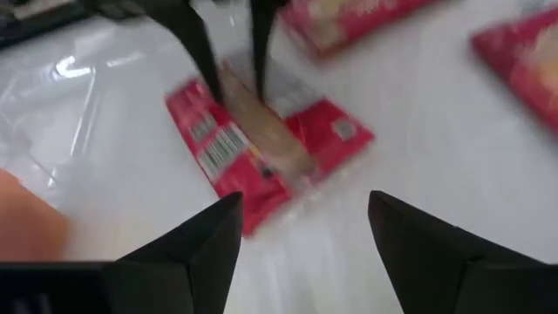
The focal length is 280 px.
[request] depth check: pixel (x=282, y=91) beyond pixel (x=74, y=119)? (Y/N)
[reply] N
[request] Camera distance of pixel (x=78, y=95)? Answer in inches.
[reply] 12.6 inches
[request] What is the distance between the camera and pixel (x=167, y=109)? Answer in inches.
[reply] 10.4 inches
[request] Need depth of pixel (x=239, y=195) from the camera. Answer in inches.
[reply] 4.1 inches
